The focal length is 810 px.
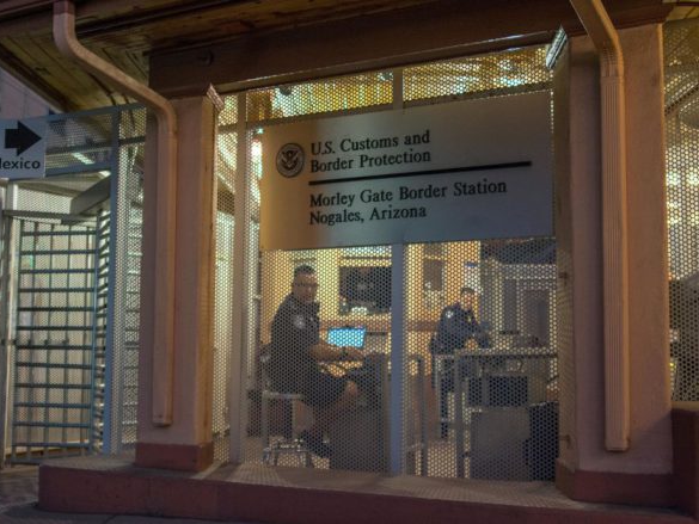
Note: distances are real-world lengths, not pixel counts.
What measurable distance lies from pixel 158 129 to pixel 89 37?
33.9 inches

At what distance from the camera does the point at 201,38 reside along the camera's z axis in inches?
236

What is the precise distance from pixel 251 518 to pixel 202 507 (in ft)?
1.21

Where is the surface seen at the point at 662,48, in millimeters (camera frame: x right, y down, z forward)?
(1880, -1285, 4905)

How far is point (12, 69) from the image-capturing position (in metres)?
6.96

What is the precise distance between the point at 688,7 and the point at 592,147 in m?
1.15

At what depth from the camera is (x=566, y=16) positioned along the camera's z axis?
4950 mm

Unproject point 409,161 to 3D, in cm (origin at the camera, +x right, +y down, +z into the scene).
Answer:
(42, -70, 566)

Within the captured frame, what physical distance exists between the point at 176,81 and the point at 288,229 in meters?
1.42

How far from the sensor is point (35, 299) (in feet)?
25.9

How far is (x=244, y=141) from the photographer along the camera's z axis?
20.6ft

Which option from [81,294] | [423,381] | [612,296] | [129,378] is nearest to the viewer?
[612,296]

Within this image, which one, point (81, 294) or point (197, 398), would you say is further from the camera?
point (81, 294)

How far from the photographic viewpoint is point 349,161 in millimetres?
5856

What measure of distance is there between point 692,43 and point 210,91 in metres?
3.31

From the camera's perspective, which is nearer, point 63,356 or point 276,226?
point 276,226

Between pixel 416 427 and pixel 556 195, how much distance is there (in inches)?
72.0

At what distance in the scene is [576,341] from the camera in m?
4.73

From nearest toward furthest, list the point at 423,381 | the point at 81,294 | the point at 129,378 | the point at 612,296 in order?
1. the point at 612,296
2. the point at 423,381
3. the point at 129,378
4. the point at 81,294

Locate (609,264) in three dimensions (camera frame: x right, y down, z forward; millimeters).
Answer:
(1469, 13, 4604)

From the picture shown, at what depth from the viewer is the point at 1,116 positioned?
18.2 meters

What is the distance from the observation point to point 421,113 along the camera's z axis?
5.69m

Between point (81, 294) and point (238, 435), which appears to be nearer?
point (238, 435)
